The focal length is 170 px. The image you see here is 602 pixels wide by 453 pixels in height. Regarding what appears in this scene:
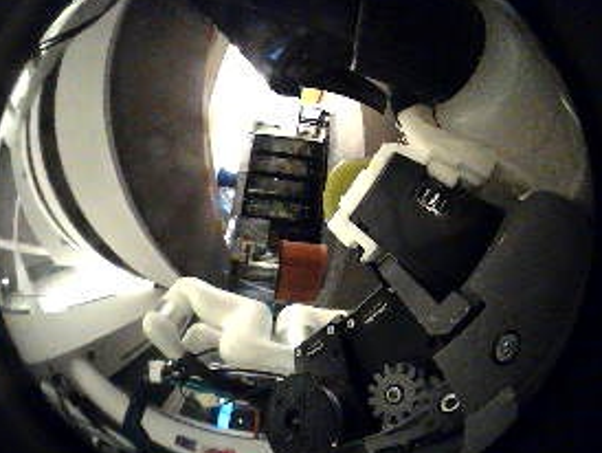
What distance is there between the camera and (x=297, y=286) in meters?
3.17

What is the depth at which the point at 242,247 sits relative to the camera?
4.47m

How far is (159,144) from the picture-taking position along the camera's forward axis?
1286 millimetres

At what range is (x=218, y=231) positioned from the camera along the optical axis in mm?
3778

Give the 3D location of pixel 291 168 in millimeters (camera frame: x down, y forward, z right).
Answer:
(-1406, 3905, -229)

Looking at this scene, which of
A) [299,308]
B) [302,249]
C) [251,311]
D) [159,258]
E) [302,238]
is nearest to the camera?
[251,311]

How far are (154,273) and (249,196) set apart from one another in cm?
259.8

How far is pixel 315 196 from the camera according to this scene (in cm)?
399.8

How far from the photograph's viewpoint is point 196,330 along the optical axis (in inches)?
13.08

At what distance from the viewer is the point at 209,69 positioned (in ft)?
4.96

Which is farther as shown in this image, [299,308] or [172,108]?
[172,108]

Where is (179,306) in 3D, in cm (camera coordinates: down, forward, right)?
(18.9, 30.4, -27.1)

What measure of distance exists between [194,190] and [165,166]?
0.85 metres

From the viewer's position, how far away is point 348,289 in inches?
92.33

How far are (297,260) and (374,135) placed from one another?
2343 mm

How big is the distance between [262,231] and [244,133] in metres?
2.47

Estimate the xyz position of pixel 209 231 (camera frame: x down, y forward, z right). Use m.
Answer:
(0.140, 3.258, -1.919)

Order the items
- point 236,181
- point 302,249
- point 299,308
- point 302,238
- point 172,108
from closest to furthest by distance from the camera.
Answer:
point 299,308, point 172,108, point 302,249, point 236,181, point 302,238

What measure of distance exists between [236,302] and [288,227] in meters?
3.75

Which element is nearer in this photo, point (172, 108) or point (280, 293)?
point (172, 108)

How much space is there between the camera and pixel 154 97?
935 millimetres

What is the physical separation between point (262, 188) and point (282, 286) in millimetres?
2266

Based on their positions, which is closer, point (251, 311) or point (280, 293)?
point (251, 311)
